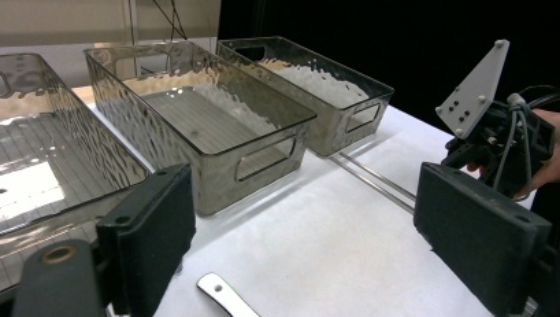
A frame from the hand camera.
What is the distance between the bins at column 210, row 117 and the spot at column 384, row 255, measured point to point? I need it in centimetres. A rough figure will do. ~29 centimetres
From the spot at column 319, row 210, how far is the spot at column 337, row 203? I need it in centimetres. A rough figure will do. ~3 centimetres
how far the spot at column 100, row 11 from the spot at column 430, row 155
I need it in centimetres. A rough figure will do. ~123 centimetres
